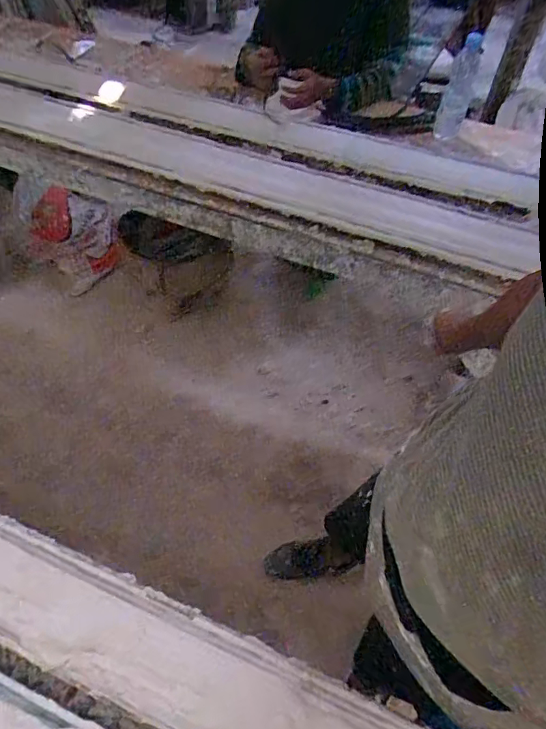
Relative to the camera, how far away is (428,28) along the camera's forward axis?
1799 millimetres

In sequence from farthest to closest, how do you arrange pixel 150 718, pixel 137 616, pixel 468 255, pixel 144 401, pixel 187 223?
pixel 144 401, pixel 187 223, pixel 468 255, pixel 137 616, pixel 150 718

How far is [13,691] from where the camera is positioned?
0.59m

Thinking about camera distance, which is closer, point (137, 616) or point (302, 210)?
point (137, 616)

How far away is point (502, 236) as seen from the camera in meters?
1.03

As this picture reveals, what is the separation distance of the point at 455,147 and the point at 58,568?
1.29 meters

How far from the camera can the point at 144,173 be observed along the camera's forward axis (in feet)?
3.95

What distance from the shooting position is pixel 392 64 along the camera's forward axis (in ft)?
5.71

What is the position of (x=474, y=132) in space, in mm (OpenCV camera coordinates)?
(525, -605, 1305)

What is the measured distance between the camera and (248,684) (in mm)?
595

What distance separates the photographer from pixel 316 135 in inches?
49.54

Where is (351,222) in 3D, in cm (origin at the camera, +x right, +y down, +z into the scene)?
(16.5, -29.7, 105.3)

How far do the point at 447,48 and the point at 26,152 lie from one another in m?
1.65

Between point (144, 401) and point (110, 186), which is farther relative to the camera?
point (144, 401)

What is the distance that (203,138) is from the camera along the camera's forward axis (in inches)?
48.22

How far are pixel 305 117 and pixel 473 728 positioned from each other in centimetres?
130.2

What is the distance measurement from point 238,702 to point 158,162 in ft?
3.79

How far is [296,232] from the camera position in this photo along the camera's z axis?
1114 millimetres

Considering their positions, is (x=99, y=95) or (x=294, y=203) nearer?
(x=294, y=203)

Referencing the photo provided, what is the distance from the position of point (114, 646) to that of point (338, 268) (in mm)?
840

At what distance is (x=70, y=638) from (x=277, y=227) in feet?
2.83

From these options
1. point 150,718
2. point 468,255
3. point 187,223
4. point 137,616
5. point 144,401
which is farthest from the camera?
point 144,401

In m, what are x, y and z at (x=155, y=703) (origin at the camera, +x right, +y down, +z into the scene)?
(-0.136, 0.391, 0.582)
